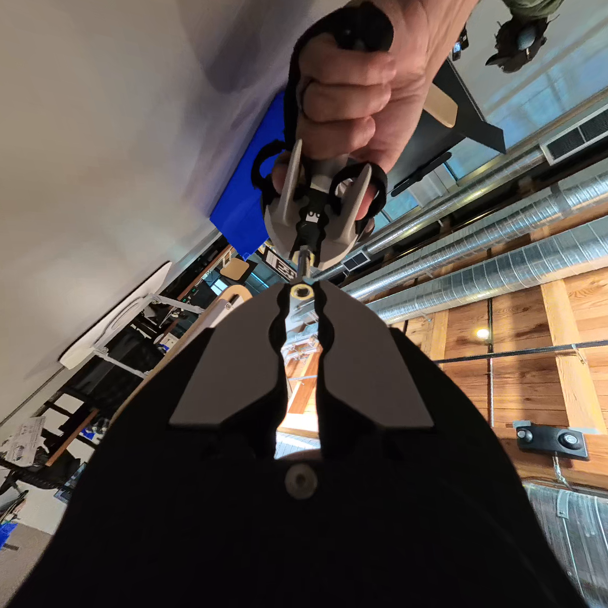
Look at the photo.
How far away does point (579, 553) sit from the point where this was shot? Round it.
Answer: 41 inches
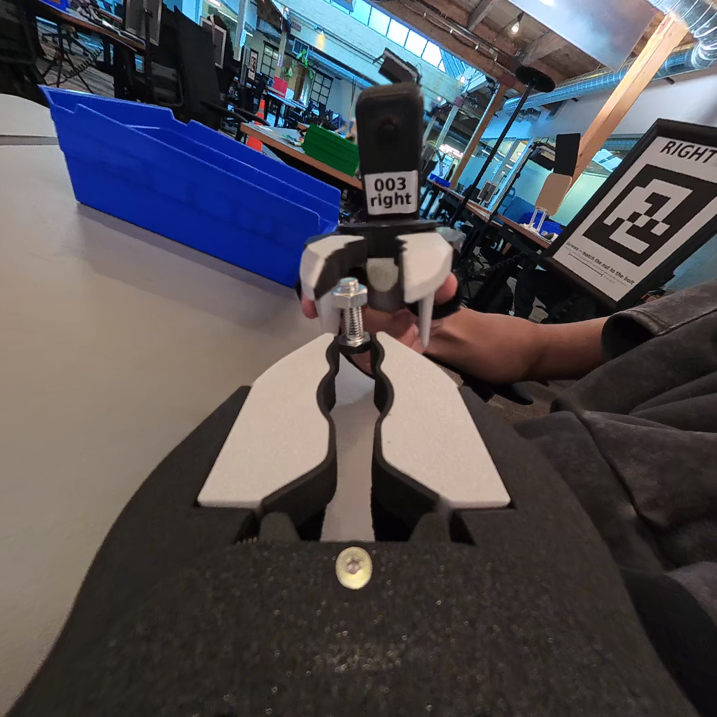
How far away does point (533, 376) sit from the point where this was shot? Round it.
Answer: 16 inches
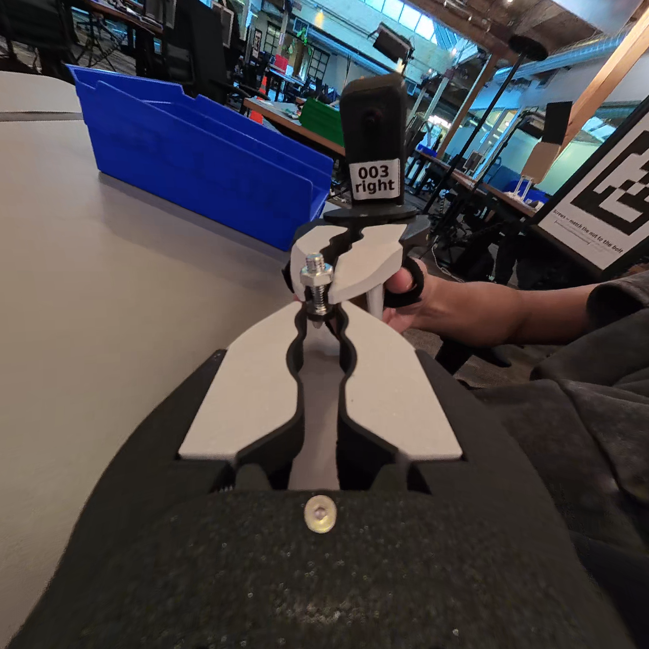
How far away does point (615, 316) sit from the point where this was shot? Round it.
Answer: 12 inches
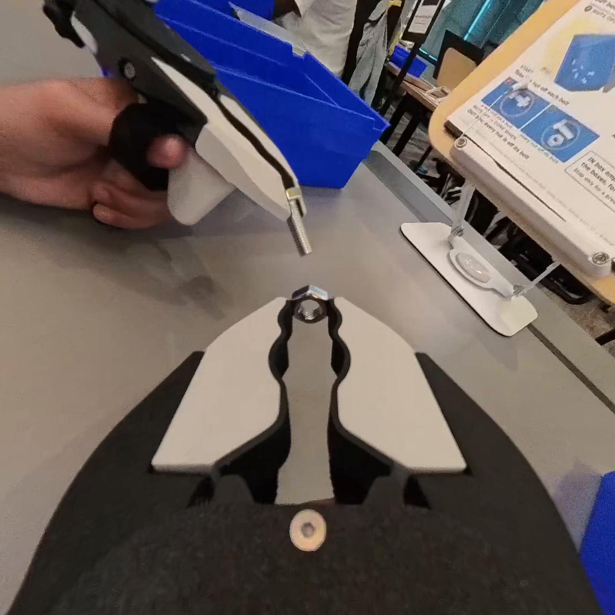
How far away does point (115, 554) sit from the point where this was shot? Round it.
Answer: 2 inches
